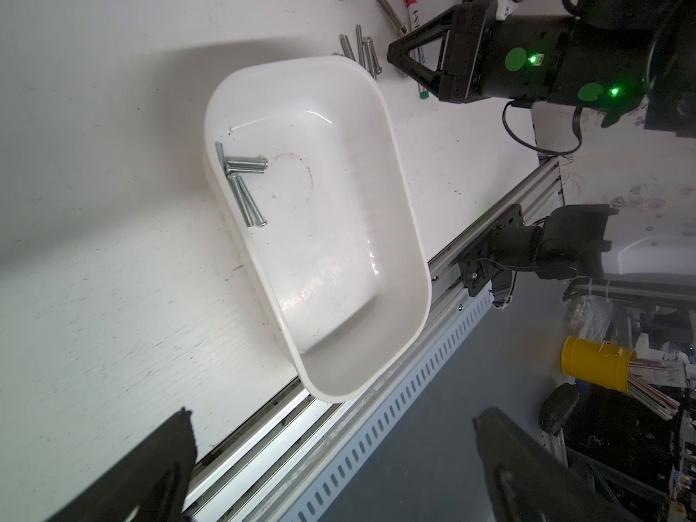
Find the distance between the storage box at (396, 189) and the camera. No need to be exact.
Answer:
0.28 m.
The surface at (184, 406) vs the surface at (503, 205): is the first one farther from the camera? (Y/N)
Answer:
N.
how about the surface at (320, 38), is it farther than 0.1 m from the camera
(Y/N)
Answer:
Y.
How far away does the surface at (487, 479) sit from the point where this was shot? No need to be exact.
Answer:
0.09 m.
